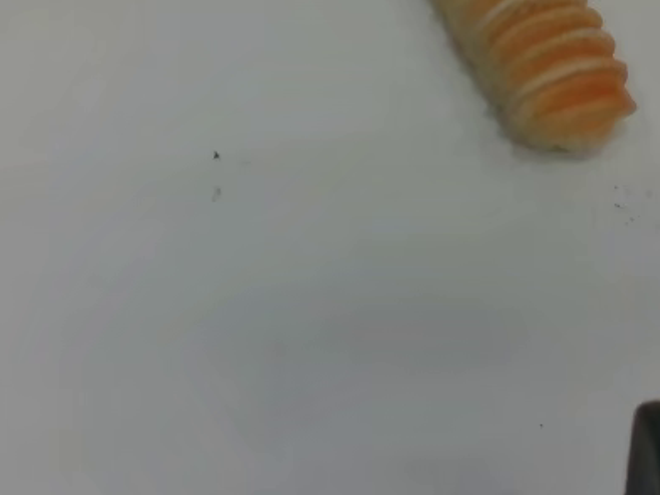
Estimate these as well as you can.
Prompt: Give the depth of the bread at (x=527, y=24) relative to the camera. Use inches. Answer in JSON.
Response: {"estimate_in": 17.9}

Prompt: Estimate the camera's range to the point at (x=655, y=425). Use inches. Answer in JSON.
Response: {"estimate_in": 4.5}

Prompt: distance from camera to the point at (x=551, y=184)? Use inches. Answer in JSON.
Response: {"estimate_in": 19.0}

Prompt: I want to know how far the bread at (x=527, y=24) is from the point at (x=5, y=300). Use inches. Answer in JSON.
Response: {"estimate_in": 10.7}

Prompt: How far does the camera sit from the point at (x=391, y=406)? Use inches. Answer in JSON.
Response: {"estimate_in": 17.5}

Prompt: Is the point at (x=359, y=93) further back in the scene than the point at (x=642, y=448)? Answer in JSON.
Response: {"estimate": true}

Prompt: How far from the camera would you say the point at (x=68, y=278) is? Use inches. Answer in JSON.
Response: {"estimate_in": 19.4}

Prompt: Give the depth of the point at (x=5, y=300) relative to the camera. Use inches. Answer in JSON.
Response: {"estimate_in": 19.3}

